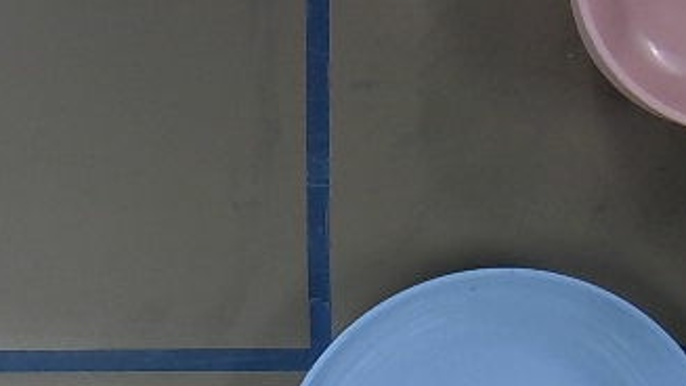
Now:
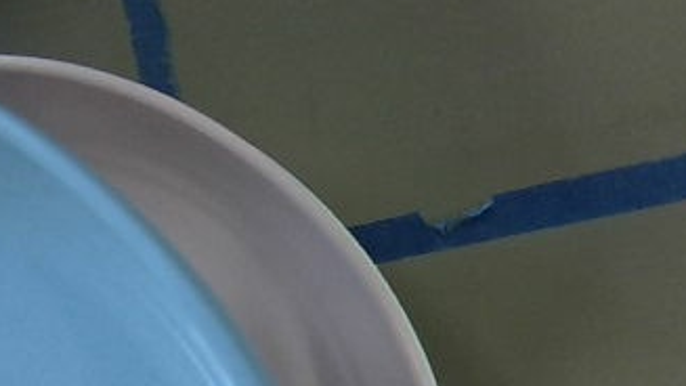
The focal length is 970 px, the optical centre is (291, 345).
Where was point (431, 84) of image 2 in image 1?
out of view
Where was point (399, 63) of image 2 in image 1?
out of view
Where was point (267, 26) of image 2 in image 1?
out of view
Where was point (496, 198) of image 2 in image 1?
out of view
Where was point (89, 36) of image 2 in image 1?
out of view
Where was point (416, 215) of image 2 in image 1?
out of view
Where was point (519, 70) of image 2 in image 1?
out of view
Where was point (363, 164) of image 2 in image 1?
out of view
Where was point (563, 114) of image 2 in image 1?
out of view
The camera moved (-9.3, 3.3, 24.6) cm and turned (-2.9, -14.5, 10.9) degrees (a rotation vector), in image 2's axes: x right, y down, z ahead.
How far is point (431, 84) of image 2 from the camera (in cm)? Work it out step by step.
In image 1: out of view, so can't triangulate
Depth by eye ≈ 21.6 cm
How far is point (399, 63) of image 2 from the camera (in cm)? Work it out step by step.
In image 1: out of view, so can't triangulate
Depth by eye ≈ 21.7 cm
